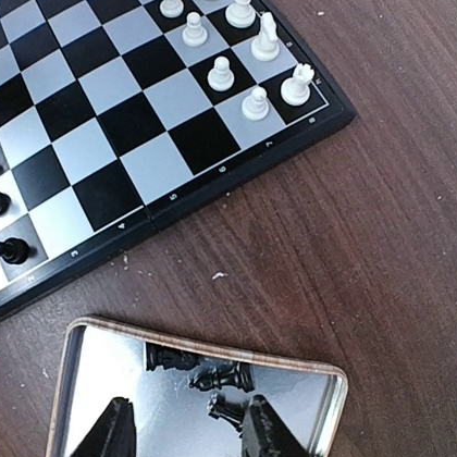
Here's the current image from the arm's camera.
[request] sideways move needed to align with the black pawn at 13,249 (millimetres)?
[reply] 99 left
[request] Looking through the wrist camera, do I go up or down to face the metallic tray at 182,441 head-on?
[reply] down
[request] How far is the black pawn at 13,249 beyond where the jaws currently end, along the gripper axis (millimetres)? Just the number.
[reply] 111
[request] The metallic tray: how far in front of the fingers, along the direction the hand points (millimetres)? Just the number.
[reply] 63
